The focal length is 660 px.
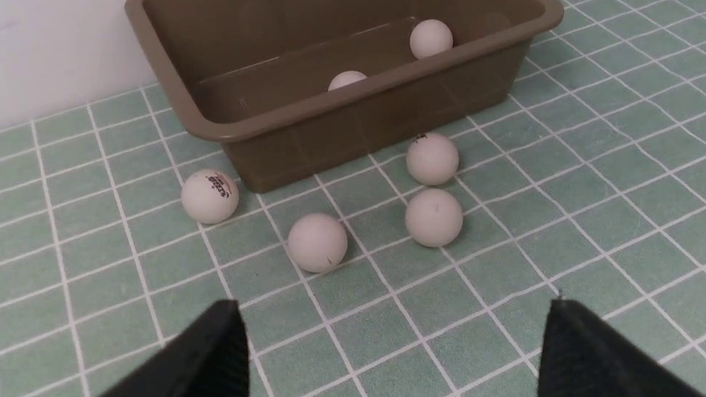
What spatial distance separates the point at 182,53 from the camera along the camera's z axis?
597 mm

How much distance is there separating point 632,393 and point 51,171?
21.06 inches

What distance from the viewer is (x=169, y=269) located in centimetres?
45.9

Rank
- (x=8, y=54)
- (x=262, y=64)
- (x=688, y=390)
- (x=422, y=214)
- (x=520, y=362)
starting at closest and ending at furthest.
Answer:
(x=688, y=390) < (x=520, y=362) < (x=422, y=214) < (x=8, y=54) < (x=262, y=64)

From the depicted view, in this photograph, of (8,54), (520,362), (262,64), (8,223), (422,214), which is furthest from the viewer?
(262,64)

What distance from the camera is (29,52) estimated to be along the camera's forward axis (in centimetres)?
57.1

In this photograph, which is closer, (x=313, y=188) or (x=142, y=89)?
(x=313, y=188)

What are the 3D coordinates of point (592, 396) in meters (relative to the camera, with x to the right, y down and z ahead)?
(0.034, 0.028, 0.093)

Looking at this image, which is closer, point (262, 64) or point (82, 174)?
point (82, 174)

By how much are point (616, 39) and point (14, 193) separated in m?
0.561

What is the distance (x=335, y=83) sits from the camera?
0.541m

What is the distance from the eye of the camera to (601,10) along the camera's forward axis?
0.686 m

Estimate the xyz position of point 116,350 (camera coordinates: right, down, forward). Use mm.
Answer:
(-145, 93, 416)

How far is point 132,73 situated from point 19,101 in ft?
0.320

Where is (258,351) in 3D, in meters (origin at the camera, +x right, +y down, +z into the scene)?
(-0.058, 0.094, 0.409)

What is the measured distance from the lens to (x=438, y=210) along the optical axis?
0.436 metres

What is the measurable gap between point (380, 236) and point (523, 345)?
0.415ft

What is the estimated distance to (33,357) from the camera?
0.416 metres

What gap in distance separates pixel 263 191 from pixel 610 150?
0.918 feet

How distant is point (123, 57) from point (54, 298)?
251 millimetres

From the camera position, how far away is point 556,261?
1.466ft

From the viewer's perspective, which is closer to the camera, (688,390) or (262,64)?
(688,390)

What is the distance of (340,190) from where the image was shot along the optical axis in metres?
0.507
